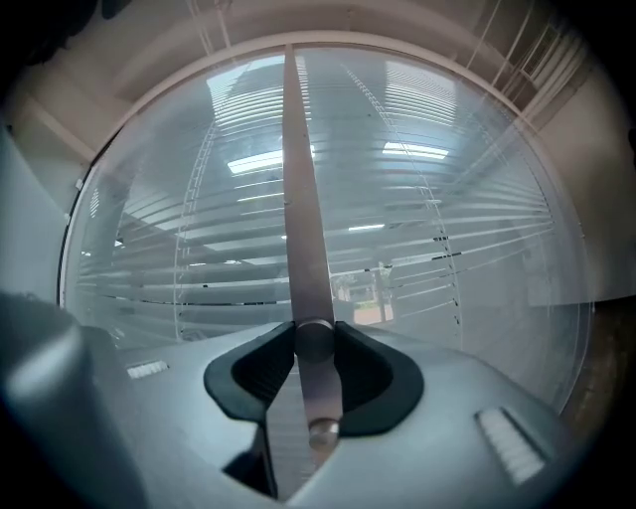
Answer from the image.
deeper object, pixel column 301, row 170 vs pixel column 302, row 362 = Pixel column 301, row 170.
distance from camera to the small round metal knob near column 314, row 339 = 9.5 cm.
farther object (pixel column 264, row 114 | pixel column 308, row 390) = Pixel column 264, row 114.
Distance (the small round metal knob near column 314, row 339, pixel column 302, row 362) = 2.4 cm.
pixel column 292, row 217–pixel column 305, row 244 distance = 2.4 cm.
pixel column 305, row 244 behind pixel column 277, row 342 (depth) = 3.2 cm.
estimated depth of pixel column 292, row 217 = 11.5 cm.
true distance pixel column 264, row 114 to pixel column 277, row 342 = 38.1 cm.
